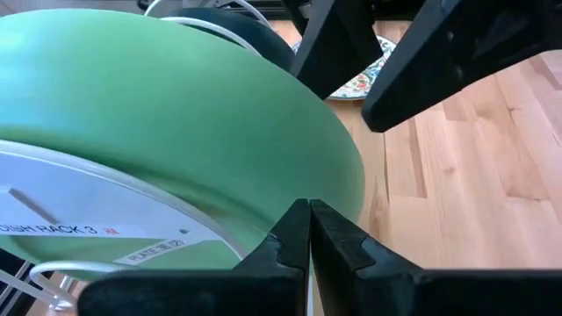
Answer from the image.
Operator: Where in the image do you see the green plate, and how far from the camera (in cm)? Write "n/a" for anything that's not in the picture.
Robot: 176,123, 9.5 cm
